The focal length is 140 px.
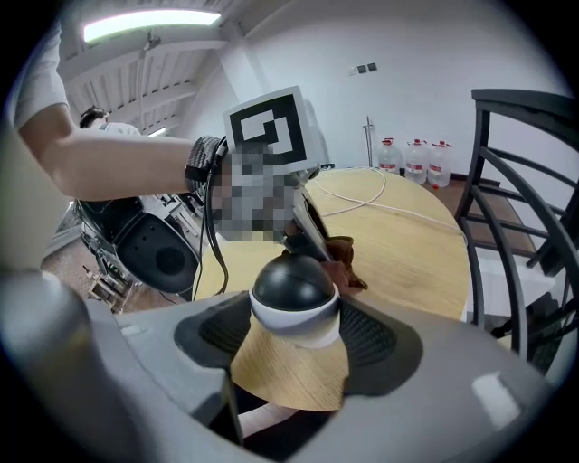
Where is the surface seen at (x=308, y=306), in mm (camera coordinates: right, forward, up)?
(9, 75, -47)

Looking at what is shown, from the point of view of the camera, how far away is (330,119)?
1387 millimetres

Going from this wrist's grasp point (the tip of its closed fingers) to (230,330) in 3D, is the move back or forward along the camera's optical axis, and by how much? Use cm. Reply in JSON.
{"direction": "back", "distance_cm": 4.3}

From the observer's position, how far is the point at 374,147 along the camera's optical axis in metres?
1.380

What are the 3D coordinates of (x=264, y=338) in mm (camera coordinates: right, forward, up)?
(-38, 150, -147)

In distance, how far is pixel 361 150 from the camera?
1490 millimetres

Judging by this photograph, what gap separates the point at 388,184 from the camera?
0.302 metres

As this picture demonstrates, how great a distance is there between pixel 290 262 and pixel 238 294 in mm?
42

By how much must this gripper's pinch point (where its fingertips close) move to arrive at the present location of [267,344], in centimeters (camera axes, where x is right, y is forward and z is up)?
(-2.7, 3.7, -9.8)

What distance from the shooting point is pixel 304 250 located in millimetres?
135

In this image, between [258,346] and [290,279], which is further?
[258,346]

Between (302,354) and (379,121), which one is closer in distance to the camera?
(302,354)

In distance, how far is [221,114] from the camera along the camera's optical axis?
189.6cm

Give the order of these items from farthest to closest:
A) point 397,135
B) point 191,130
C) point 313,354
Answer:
1. point 191,130
2. point 397,135
3. point 313,354

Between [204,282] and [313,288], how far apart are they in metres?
0.296

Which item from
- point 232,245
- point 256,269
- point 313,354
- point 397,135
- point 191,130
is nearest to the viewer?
point 313,354

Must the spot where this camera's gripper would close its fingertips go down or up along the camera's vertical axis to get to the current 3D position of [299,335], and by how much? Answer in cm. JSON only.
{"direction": "down", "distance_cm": 2.1}

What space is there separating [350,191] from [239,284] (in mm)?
333

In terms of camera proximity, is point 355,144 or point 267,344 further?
point 355,144

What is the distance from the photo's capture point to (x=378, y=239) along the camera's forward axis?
20.3 centimetres

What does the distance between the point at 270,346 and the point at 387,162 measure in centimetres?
184.1

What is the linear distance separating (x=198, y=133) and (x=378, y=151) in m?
3.703

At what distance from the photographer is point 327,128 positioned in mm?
1491

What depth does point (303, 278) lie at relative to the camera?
0.265 feet

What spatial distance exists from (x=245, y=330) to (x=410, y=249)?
231mm

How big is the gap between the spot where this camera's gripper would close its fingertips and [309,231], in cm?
5.7

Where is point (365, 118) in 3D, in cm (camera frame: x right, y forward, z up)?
(80.1, 118.2, 122.8)
